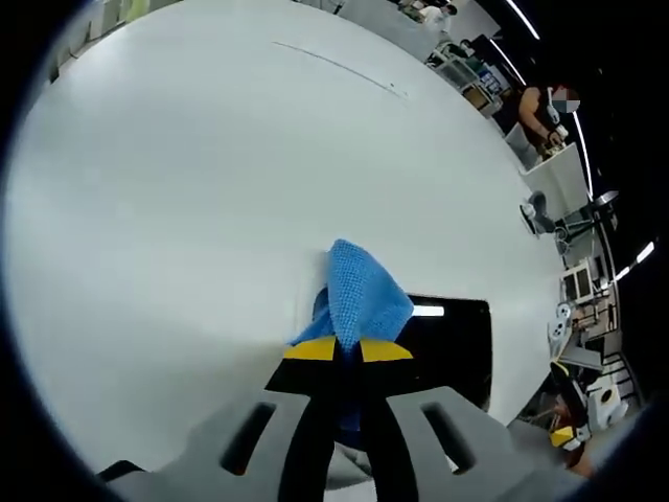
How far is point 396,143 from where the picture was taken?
around 0.26 m
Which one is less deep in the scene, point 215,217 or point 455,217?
point 215,217
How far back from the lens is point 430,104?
around 0.41 m
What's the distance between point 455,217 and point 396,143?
around 0.12 m
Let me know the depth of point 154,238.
around 0.10 m
